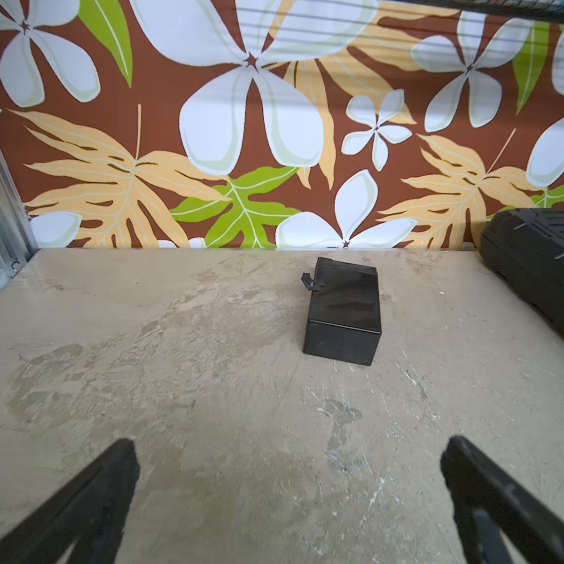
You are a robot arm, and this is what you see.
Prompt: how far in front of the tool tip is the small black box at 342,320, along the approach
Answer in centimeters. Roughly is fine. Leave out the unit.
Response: 18

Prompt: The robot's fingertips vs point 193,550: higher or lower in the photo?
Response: higher

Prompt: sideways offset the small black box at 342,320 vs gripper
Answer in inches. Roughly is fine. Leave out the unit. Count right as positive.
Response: +2

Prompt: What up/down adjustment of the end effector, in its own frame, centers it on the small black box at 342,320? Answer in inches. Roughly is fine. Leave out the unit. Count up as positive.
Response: -3

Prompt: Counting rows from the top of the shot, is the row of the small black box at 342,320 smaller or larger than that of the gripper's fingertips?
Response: smaller

